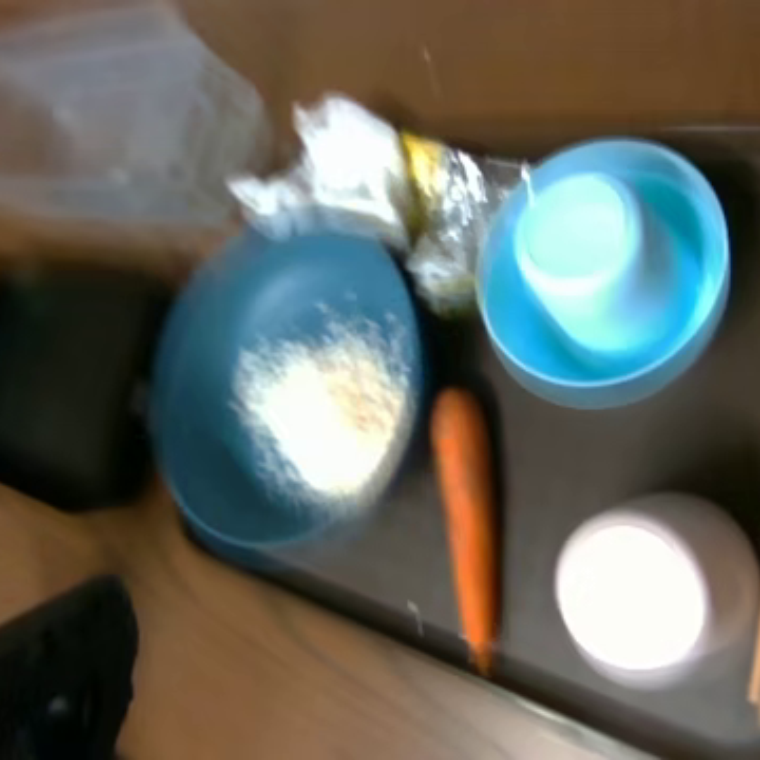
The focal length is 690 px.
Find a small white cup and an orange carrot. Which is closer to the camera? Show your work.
Small white cup: at (592, 254), depth ≈ 27.9 cm
Orange carrot: at (461, 440), depth ≈ 36.2 cm
Depths: 27.9 < 36.2
Closer: small white cup
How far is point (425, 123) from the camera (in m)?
0.448
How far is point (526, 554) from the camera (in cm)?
35.7
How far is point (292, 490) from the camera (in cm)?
43.6
